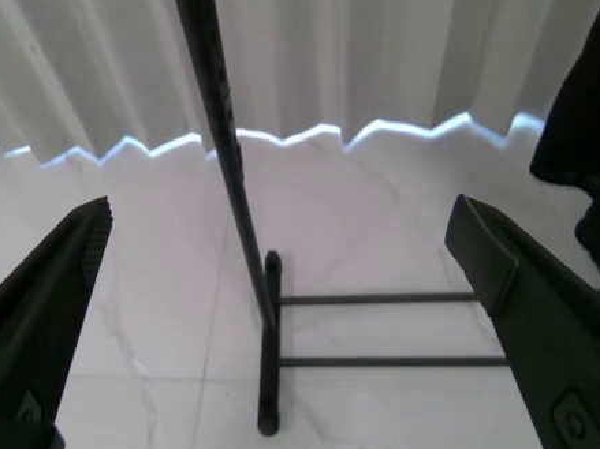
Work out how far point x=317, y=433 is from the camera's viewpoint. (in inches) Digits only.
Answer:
32.1
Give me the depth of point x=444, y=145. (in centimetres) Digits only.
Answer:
125.5
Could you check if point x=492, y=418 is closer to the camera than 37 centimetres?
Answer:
No.
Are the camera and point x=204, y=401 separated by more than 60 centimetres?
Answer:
Yes.
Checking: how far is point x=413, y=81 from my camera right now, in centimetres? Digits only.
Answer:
116.8
